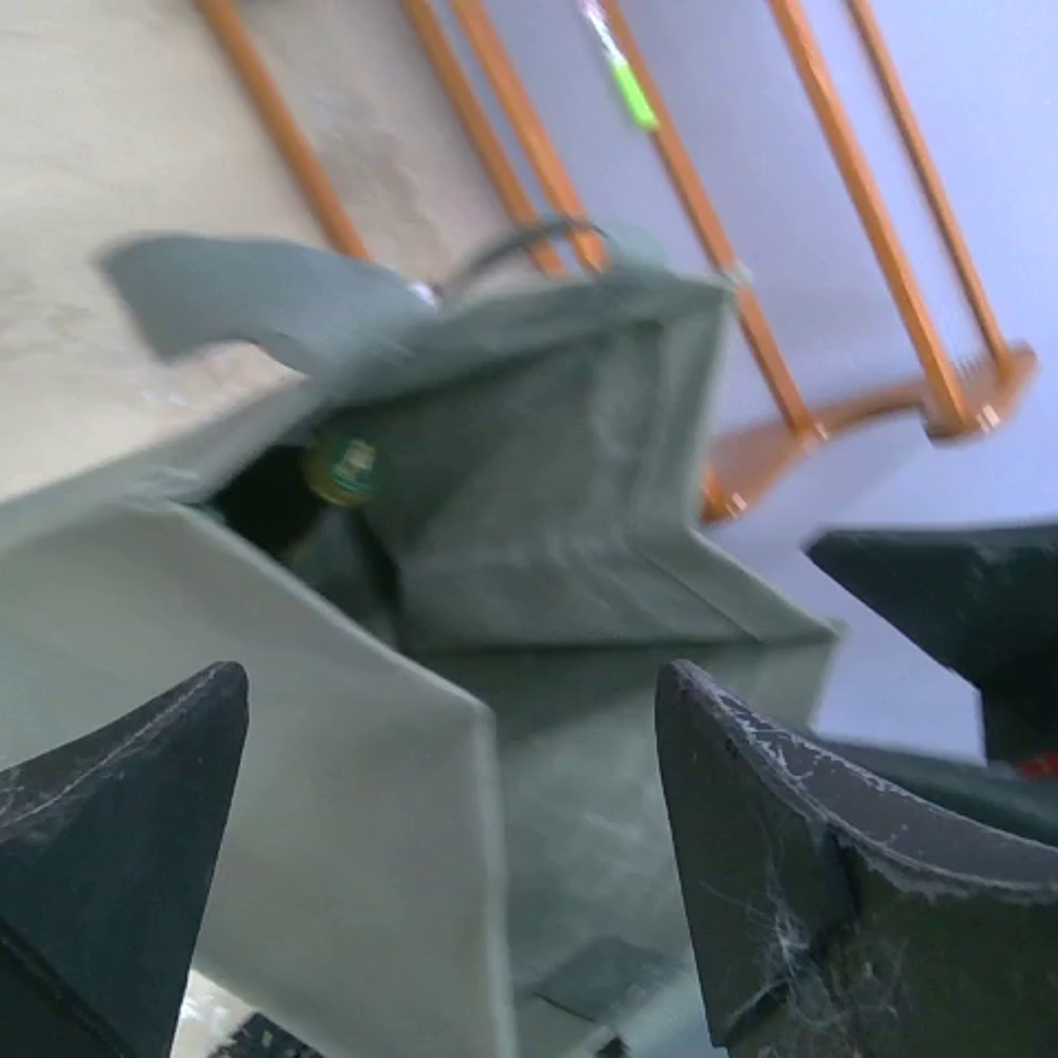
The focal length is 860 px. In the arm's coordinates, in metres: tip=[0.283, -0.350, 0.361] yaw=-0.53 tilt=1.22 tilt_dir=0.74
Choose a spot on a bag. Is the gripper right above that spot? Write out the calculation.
Bag: pixel (534, 530)
Spot straight below the gripper: (25, 744)
Gap right in the picture ≈ 0.156 m
Gap up in the picture ≈ 0.092 m
Picture right, in the arm's axes = (cos(yaw), sin(yaw)) = (cos(-0.53), sin(-0.53)) = (0.863, -0.506)
Picture up, in the arm's axes = (-sin(yaw), cos(yaw)) = (0.506, 0.863)
Move = gap right * picture right + gap up * picture up = 0.156 * (0.863, -0.506) + 0.092 * (0.506, 0.863) = (0.181, 0.000) m
Goal = tip + move = (0.283, -0.350) + (0.181, 0.000) = (0.464, -0.350) m
Distance to move = sqrt(0.181^2 + 0.000^2) = 0.181 m
Lined up (within 0.02 m)? 0.181 >= 0.02, so no
